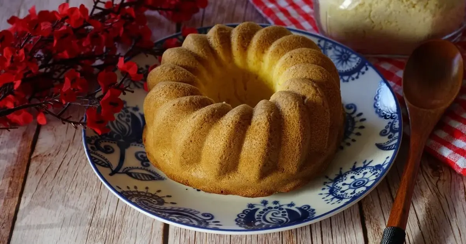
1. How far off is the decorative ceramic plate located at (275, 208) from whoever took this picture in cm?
54.8 centimetres
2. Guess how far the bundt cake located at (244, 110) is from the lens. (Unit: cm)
54.4 centimetres
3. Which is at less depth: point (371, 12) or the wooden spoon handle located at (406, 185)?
the wooden spoon handle located at (406, 185)
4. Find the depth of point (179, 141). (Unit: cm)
55.2 centimetres
